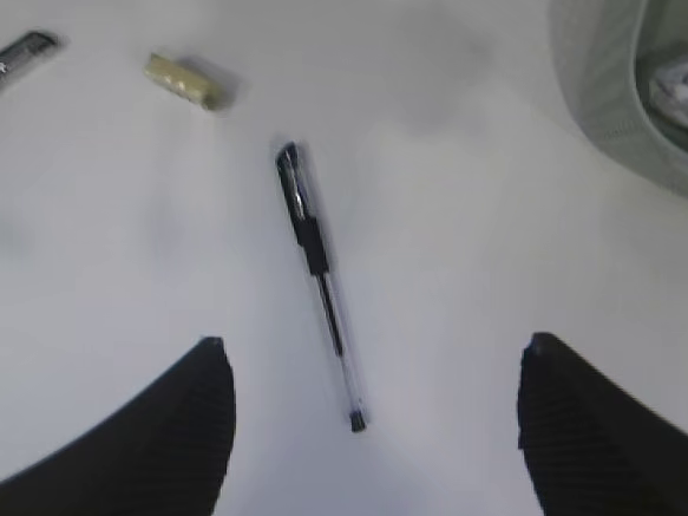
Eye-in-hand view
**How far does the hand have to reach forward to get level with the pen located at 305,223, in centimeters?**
The approach depth from the fingertips to the pen located at 305,223 is about 18.1 centimeters.

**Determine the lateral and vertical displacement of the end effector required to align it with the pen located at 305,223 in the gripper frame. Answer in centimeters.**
In gripper coordinates, pointing the fingers straight at the pen located at 305,223 calls for a shift of 3.4 centimeters left and 5.0 centimeters down.

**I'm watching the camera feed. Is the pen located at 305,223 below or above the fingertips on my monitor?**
The pen located at 305,223 appears above the fingertips in the 2D image.

